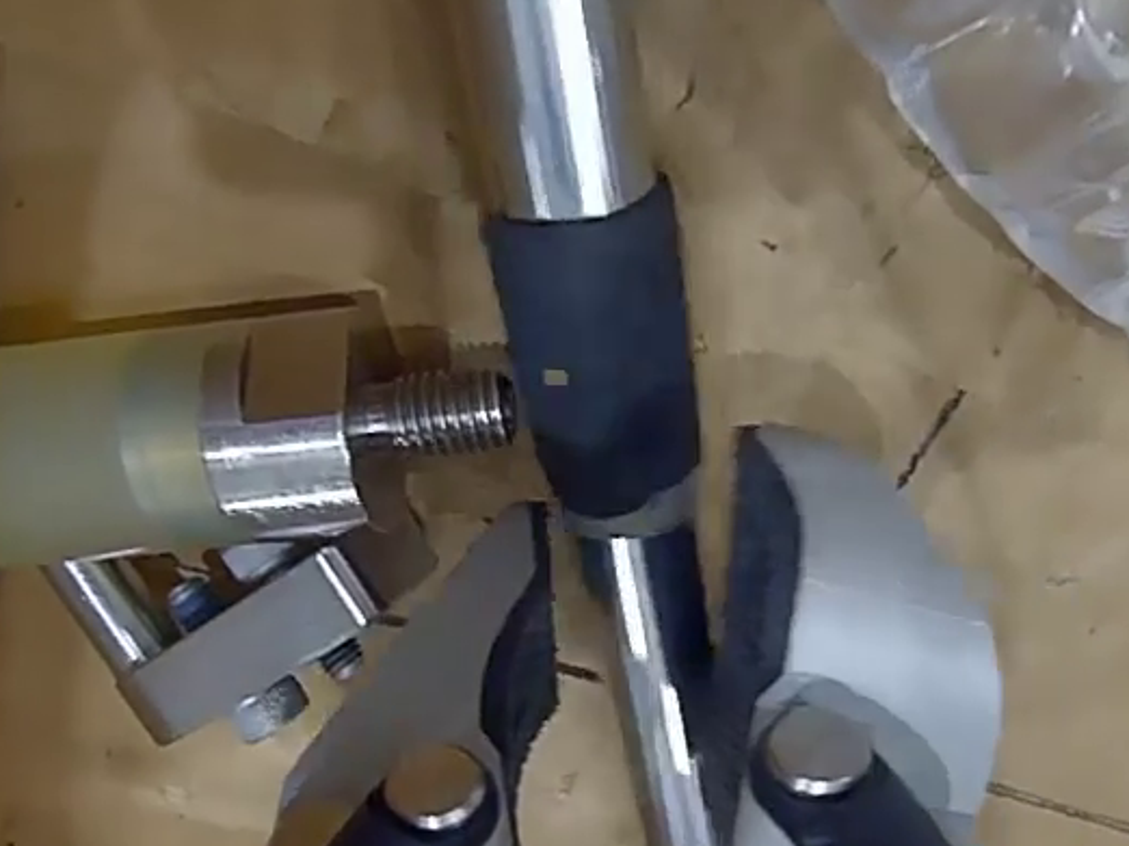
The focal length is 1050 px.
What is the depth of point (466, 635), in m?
0.109
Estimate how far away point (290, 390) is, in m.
0.115
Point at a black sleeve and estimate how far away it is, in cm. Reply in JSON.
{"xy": [600, 336], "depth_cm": 10.8}
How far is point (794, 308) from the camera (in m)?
0.121
